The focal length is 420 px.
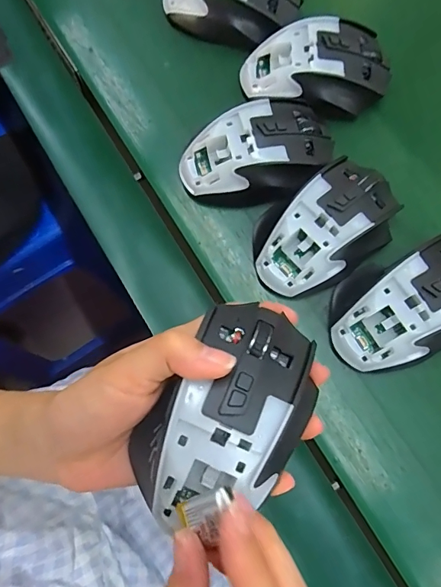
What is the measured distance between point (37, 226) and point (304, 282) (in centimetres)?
38.9

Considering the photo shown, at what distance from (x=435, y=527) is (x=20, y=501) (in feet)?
0.999

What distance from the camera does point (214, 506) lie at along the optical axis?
0.171 meters

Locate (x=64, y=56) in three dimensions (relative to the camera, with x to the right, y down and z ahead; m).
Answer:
(-0.138, -0.210, 0.380)

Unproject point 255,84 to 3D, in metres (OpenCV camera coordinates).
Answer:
(0.028, -0.170, 0.348)

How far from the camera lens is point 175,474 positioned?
0.186 metres

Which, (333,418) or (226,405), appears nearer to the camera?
(226,405)

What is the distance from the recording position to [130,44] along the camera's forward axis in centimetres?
70.1

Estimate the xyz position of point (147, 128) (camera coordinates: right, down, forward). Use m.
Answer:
(-0.061, -0.138, 0.359)

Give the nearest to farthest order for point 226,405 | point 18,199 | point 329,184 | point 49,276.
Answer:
1. point 226,405
2. point 329,184
3. point 18,199
4. point 49,276

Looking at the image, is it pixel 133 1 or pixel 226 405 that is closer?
pixel 226 405

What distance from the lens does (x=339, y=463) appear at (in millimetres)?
284

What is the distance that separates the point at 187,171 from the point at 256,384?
0.199 m

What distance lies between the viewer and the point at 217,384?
19.0cm

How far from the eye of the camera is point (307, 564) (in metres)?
0.266

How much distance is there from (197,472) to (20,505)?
218mm

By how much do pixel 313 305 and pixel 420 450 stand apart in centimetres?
12.2

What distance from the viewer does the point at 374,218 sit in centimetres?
29.3

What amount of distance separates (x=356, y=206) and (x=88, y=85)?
0.838 ft

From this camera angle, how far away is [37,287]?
615mm

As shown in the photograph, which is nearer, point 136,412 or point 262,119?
point 136,412

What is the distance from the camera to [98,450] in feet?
0.660

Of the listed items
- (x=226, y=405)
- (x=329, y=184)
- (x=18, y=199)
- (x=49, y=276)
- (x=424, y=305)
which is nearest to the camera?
(x=226, y=405)
